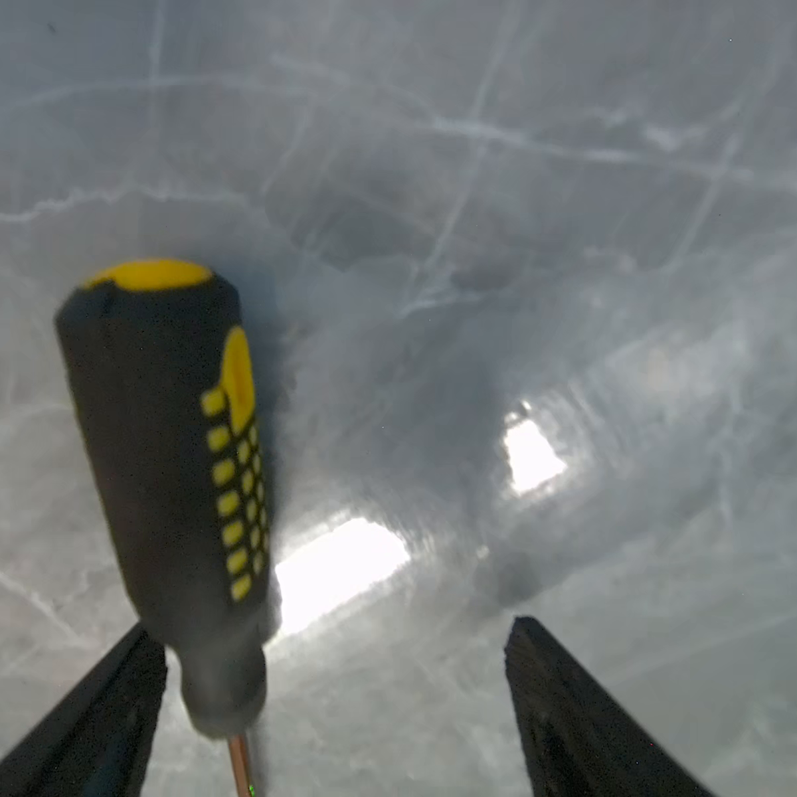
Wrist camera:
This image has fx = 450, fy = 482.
- Image up/down needed from the gripper's centerline for the screwdriver: Up.
- the screwdriver left or right of hand: Left.
